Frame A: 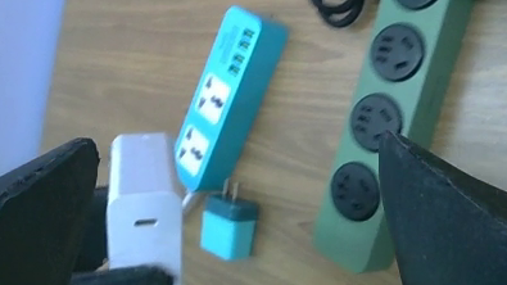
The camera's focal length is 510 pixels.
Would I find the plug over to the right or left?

left

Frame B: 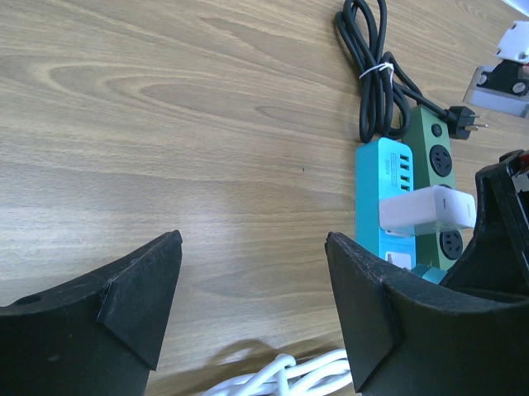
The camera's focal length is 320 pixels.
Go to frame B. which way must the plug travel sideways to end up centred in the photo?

left

